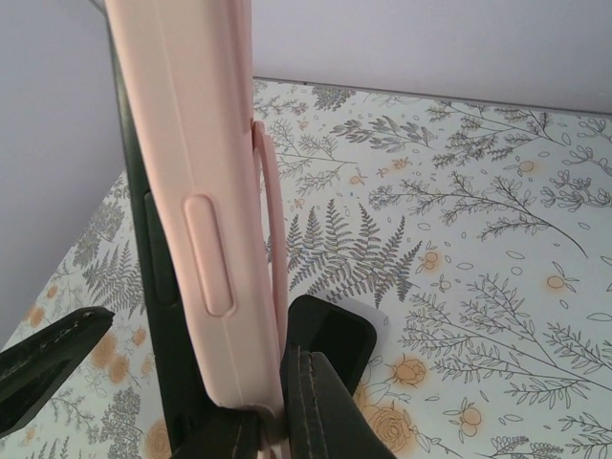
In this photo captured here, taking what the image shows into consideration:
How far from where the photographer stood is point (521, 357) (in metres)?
0.257

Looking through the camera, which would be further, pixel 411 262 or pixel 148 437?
pixel 148 437

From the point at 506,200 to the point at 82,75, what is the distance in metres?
0.577

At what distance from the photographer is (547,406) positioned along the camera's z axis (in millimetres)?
240

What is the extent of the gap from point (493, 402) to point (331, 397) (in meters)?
0.224

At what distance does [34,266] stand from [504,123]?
65.2 centimetres

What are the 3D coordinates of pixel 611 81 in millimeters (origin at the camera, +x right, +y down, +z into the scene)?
(198, -96, 283)

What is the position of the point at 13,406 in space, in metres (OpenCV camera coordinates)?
(-0.100, 0.061, 0.131)

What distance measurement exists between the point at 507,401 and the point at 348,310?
0.120 metres

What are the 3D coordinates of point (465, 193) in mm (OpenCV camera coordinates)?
(120, -27, 322)

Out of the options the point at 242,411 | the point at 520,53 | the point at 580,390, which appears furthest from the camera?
the point at 520,53

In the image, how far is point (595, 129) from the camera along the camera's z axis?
11.72 inches

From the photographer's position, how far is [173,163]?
4.6cm

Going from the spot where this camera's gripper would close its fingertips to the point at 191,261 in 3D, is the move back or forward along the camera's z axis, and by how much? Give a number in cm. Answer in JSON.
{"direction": "back", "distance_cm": 4.3}

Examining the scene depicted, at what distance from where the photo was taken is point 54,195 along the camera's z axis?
1.948 ft

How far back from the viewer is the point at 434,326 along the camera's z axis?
28.9 cm

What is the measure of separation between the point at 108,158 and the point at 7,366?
604 mm

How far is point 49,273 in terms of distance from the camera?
62.2 centimetres

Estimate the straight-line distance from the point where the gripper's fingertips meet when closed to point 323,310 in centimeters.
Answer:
22.9

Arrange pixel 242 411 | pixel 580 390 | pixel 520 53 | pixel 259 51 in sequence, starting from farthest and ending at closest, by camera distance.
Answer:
1. pixel 259 51
2. pixel 520 53
3. pixel 580 390
4. pixel 242 411

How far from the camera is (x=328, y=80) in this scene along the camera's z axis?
46.6 centimetres

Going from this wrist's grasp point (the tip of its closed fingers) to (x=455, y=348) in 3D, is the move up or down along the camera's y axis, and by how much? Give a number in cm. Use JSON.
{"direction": "down", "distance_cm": 4.3}

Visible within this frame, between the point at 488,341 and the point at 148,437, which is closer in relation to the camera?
the point at 488,341

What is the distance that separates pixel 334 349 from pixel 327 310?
0.101ft

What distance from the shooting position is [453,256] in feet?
0.998

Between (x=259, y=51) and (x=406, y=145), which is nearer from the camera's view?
(x=406, y=145)

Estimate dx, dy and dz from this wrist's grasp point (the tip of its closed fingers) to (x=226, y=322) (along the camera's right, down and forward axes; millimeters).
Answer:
(-5, -22, -38)
